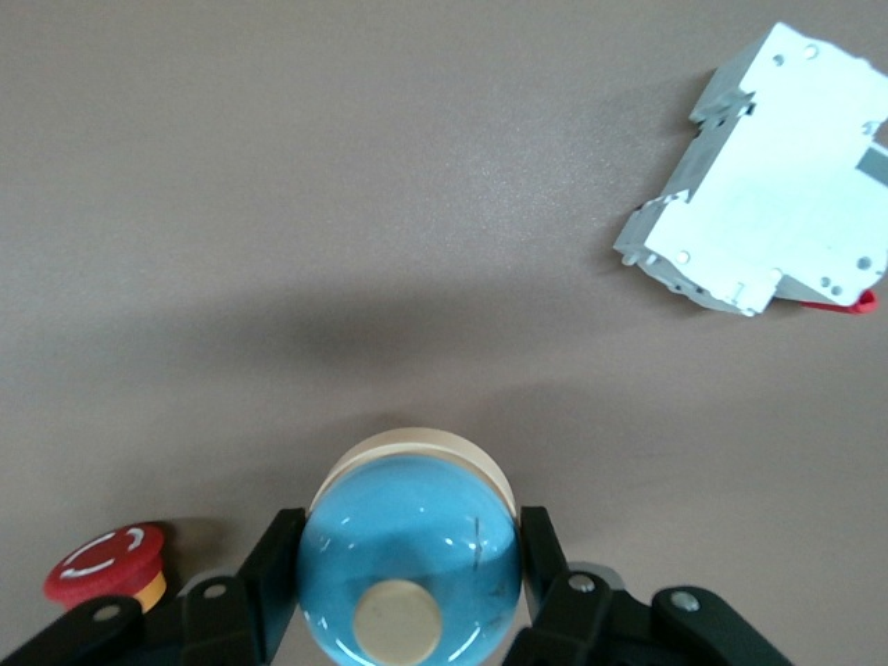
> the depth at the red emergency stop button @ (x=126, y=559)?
The red emergency stop button @ (x=126, y=559) sits about 18.9 cm away.
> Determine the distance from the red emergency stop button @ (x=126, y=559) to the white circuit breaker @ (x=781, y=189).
That's roughly 24.8 cm.
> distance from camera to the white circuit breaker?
Its depth is about 15.8 cm.
